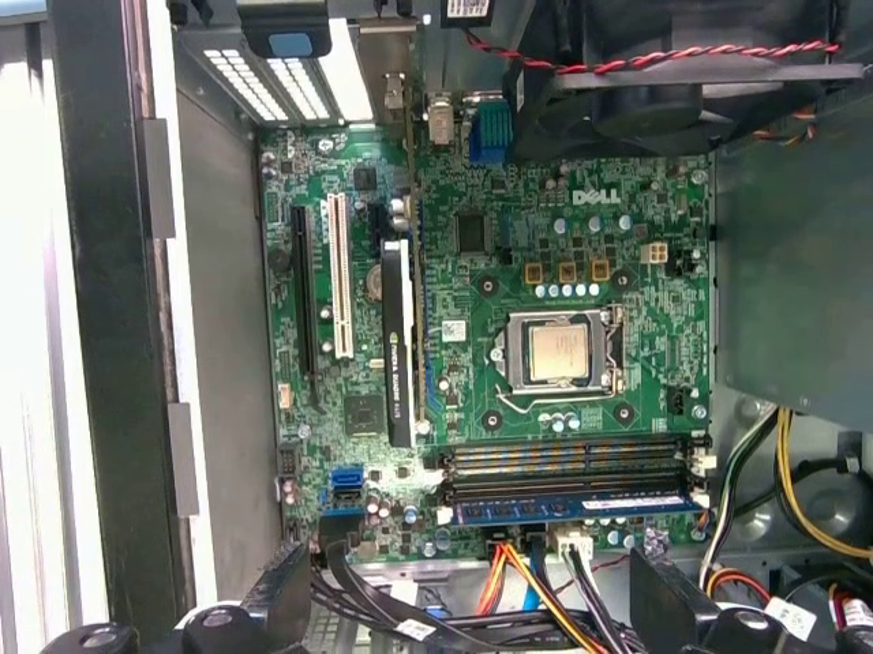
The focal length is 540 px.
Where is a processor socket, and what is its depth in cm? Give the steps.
Position in the image: (553, 353)
Edge pixels: (495, 350), (622, 350)
Apparent size = 622 - 495 = 127 px
Physical size ≈ 7.2 cm
Distance = focal length × physical size / apparent size = 540 × 7.2 / 127 = 30.6 cm
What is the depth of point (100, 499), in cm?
14.1
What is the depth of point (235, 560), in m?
0.23
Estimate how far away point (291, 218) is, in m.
0.28
